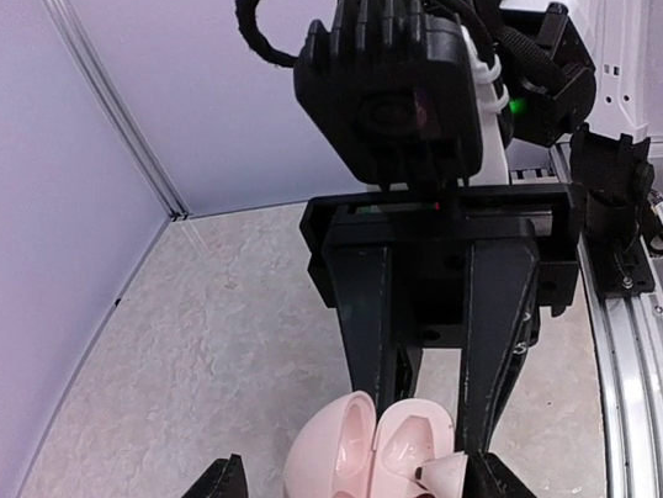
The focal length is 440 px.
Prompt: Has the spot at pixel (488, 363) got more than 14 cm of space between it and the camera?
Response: No

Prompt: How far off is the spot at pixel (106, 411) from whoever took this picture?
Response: It's 51.6 cm away.

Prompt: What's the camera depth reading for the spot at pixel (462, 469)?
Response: 8.8 cm or so.

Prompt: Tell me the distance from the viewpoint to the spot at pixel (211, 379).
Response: 50.4 cm from the camera.

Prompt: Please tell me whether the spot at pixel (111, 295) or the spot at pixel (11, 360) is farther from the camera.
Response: The spot at pixel (111, 295) is farther.

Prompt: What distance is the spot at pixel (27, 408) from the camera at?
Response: It's 52.8 cm away.

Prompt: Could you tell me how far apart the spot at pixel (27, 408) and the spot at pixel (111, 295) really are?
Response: I'd say 26.4 cm.

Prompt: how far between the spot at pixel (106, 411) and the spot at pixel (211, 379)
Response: The distance is about 17.5 cm.

